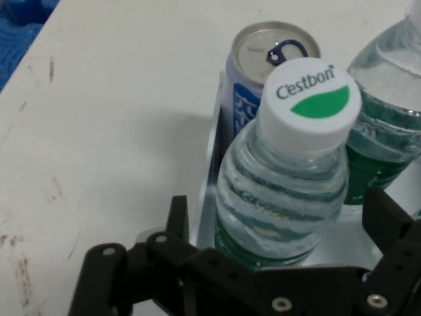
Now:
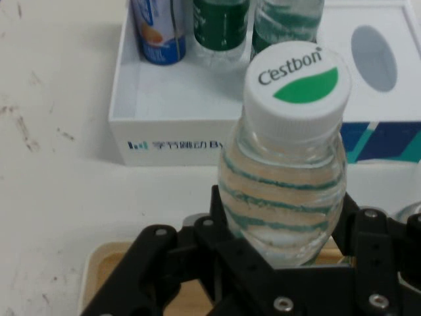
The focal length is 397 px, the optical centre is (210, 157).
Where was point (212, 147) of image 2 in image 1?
out of view
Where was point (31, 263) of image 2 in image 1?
out of view
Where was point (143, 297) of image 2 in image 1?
on the gripper
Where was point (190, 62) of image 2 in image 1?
hidden
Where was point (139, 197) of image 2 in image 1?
out of view
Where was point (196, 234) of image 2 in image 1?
on the gripper
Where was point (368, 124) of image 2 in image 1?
out of view
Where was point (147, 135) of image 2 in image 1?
out of view
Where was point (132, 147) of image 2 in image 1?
out of view
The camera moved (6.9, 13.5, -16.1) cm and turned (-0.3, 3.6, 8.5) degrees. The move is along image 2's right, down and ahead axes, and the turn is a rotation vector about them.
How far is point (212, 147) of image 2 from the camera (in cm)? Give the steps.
Same point in image 1: out of view, so can't triangulate
Estimated depth: about 38.3 cm
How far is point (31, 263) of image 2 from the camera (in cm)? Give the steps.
Same point in image 1: out of view, so can't triangulate
Estimated depth: about 36.3 cm
